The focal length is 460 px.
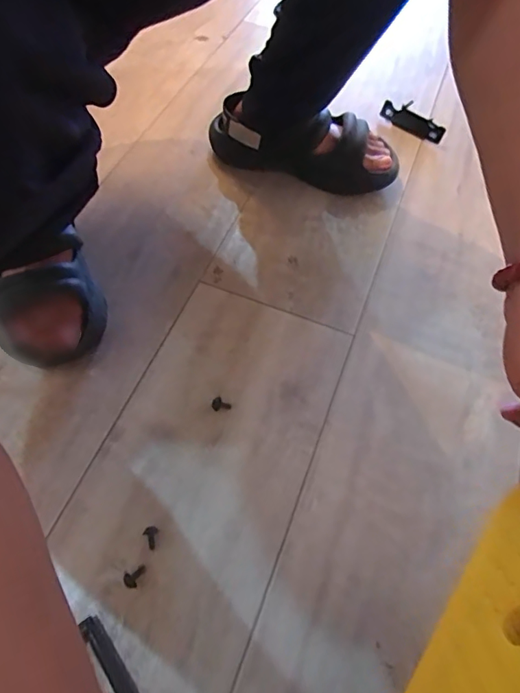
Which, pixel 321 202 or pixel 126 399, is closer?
pixel 126 399

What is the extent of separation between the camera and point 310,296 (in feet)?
1.866

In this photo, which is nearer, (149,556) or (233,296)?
(149,556)

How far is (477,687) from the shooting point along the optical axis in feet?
0.577

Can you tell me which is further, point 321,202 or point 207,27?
point 207,27

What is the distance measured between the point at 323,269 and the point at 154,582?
1.311 ft

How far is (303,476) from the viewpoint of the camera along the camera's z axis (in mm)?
460

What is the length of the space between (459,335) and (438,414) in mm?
116

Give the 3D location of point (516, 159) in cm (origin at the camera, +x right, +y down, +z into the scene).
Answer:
(14.9, -10.9, 26.9)

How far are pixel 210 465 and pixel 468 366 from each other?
1.039ft

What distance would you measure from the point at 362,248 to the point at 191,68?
0.481 m

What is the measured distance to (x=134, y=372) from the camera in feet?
1.668

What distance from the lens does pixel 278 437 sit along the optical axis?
478 mm

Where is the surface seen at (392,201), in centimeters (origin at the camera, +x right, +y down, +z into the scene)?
(19.0, -20.8, 66.2)

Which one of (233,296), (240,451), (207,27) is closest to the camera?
(240,451)

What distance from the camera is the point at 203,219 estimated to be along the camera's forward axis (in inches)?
24.78

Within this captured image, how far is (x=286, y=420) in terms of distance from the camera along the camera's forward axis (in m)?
0.489

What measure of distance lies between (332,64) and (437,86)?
419 mm

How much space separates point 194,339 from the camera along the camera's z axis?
53.6 cm

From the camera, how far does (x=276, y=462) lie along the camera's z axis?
0.464m

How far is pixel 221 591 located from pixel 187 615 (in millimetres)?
34

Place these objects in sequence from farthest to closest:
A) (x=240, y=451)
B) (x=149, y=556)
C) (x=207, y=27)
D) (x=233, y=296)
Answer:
1. (x=207, y=27)
2. (x=233, y=296)
3. (x=240, y=451)
4. (x=149, y=556)

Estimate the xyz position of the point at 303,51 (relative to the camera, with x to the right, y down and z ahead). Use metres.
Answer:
(0.049, -0.330, 0.517)
